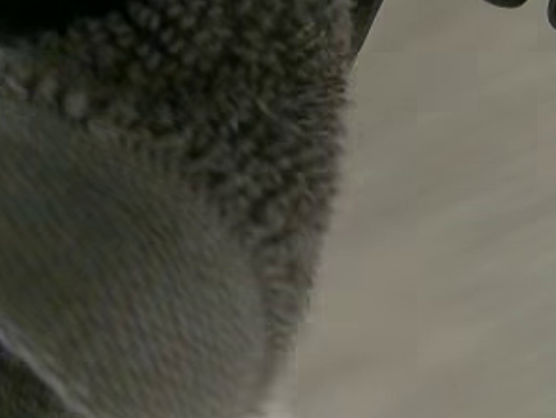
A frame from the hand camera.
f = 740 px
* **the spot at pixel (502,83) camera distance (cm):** 54.6
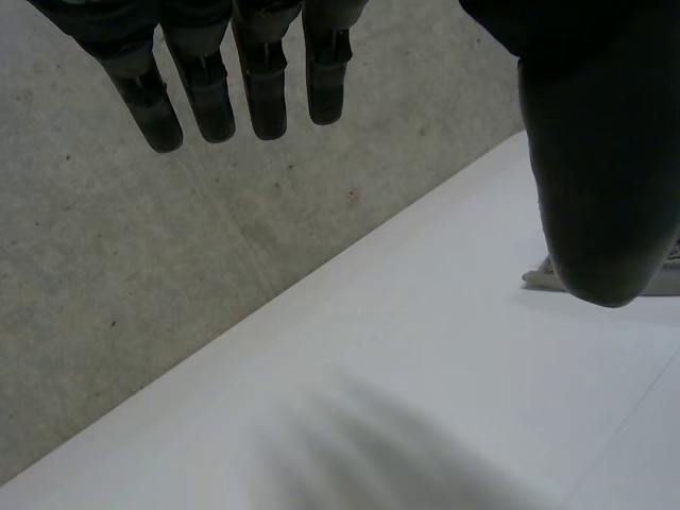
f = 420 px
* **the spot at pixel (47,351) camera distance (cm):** 54.1
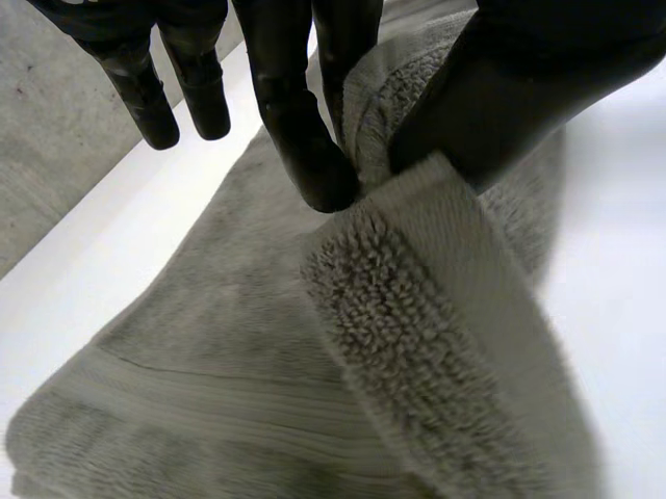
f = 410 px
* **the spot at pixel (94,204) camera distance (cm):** 58.2
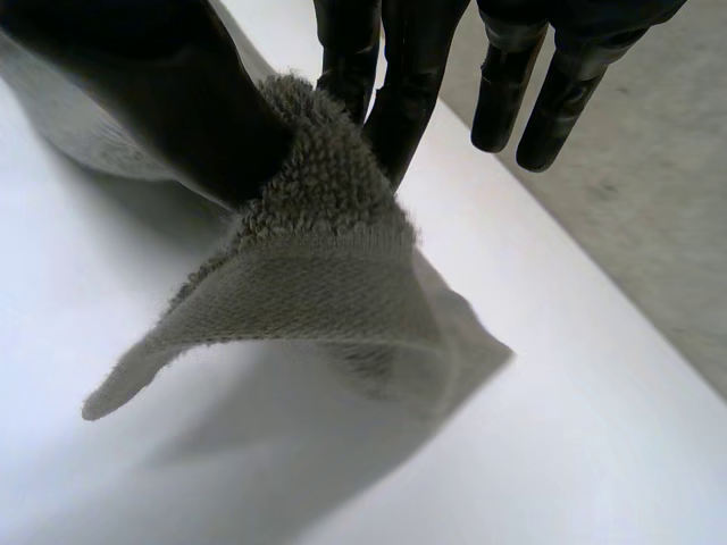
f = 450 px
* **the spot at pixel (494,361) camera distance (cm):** 33.5
